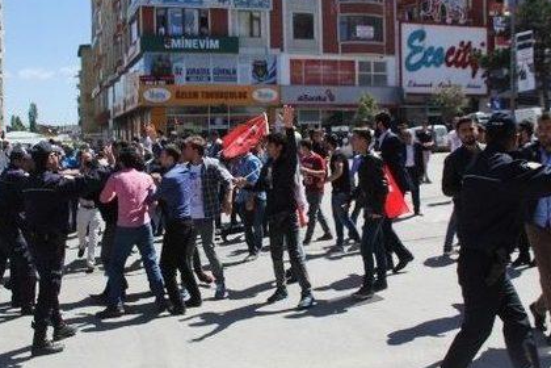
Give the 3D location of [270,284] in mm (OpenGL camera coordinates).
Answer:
(-58, -1237, -9427)

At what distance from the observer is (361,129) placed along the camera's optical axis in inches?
346

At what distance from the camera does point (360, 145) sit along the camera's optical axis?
28.7 feet

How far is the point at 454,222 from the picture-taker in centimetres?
1002

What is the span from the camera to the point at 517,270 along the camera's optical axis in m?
9.36

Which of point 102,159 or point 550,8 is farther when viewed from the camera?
point 550,8

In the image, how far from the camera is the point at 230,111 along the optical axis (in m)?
50.6

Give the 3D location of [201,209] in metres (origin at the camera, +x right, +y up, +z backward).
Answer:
(-0.85, -0.29, -8.76)

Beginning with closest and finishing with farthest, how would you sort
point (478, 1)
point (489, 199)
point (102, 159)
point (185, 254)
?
point (489, 199) < point (185, 254) < point (102, 159) < point (478, 1)

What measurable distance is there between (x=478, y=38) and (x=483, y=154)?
55741 mm

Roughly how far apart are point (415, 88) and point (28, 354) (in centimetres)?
5115

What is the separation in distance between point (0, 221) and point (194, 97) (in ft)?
137

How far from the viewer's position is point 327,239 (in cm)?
1267

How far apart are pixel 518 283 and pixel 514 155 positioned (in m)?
3.79

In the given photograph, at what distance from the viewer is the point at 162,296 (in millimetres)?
8118

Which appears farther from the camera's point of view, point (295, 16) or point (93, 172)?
point (295, 16)

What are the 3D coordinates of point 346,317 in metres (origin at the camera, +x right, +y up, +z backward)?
(0.70, -1.31, -7.53)

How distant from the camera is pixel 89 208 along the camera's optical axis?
10.7 m

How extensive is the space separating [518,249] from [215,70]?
41612mm

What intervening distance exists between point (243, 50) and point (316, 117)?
6831mm

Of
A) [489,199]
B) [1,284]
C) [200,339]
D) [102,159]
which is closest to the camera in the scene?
[489,199]

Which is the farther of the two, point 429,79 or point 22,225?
point 429,79

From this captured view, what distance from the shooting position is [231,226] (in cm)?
1380
